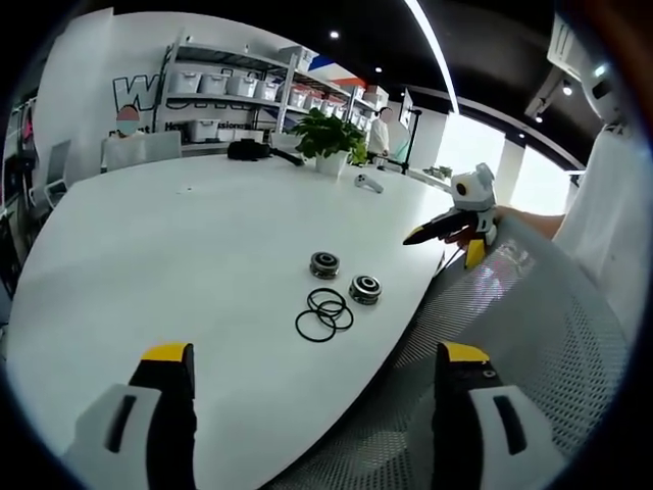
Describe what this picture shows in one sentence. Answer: A fisheye view from a gripper shows a white table with black rings, two small metal wheel-like parts and a potted plant, with another hand-held gripper at the right and shelves of bins behind.
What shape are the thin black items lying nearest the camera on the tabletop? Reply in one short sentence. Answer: They are round rings.
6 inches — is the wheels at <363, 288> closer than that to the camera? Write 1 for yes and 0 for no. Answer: 0
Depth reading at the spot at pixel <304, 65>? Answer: 84.3 inches
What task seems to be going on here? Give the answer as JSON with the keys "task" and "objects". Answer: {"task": "handling small parts on a table with hand-held grippers, possibly to fit rings onto wheels", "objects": ["black rings", "metal wheel-like parts"]}
